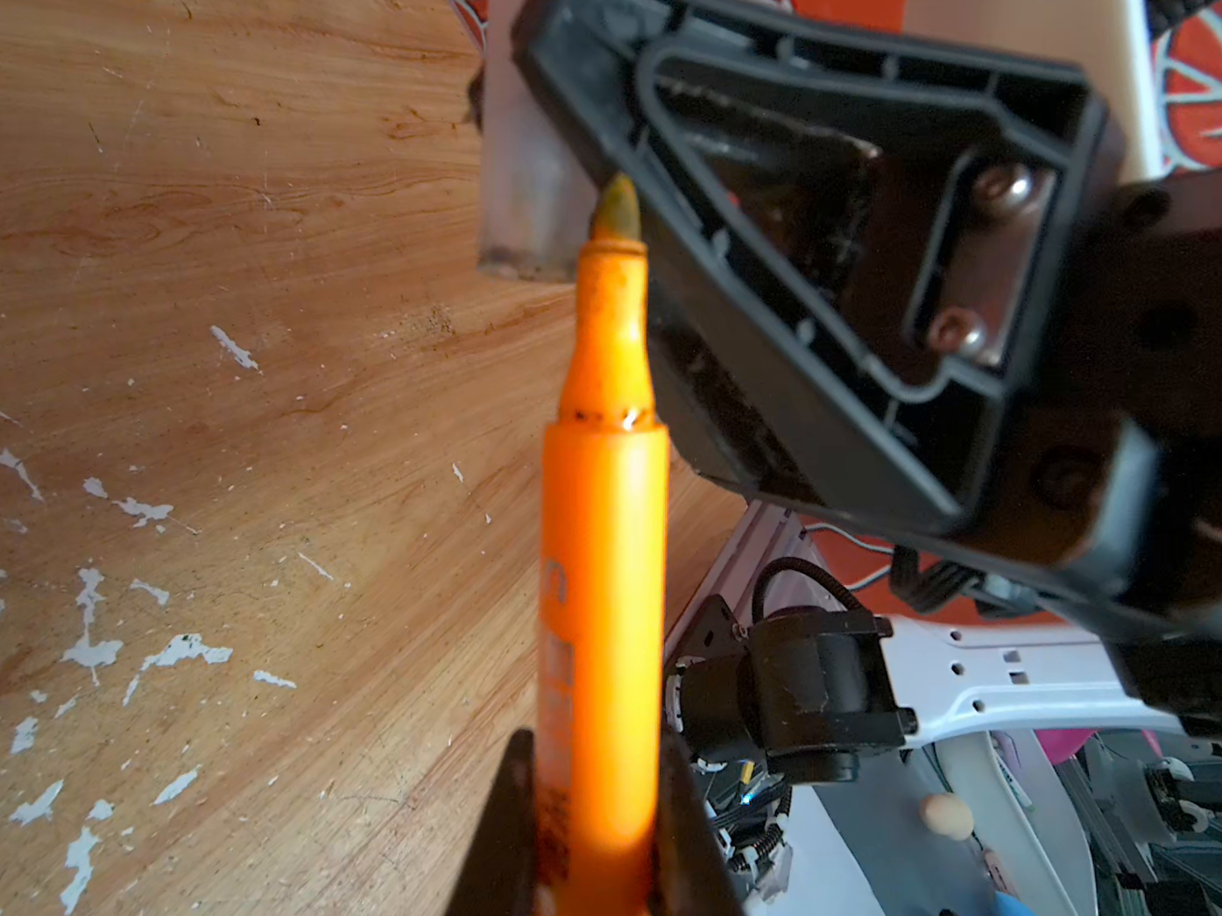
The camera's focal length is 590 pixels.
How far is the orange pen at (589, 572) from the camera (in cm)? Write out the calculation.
Physical size ~ 1.5 cm
Opposite edges: (540, 571), (664, 575)
Size in pixels = sqrt((664 - 540)**2 + (575 - 571)**2) = 124 px
Depth = focal length * physical size / size in pixels = 590 * 1.5 / 124 = 7.1 cm
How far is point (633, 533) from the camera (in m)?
0.066
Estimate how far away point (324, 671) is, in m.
0.278
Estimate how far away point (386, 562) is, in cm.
32.1
